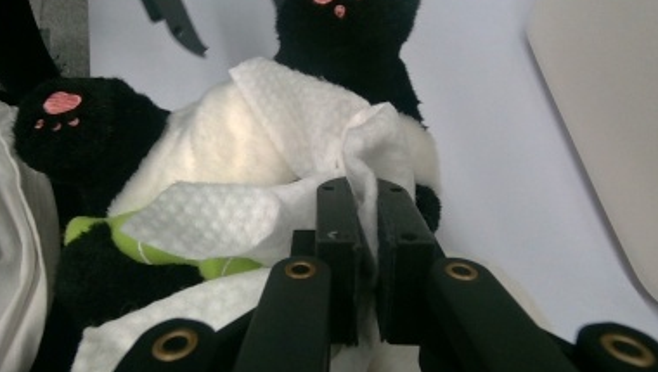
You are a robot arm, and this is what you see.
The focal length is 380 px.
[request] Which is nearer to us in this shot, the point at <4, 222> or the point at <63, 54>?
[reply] It's the point at <4, 222>.
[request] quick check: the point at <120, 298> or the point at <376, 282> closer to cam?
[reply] Looks like the point at <376, 282>.
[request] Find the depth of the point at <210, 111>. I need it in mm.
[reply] Roughly 122 mm from the viewpoint.
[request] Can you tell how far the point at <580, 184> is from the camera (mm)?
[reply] About 239 mm.
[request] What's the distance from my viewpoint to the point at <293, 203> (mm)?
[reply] It's 101 mm away.
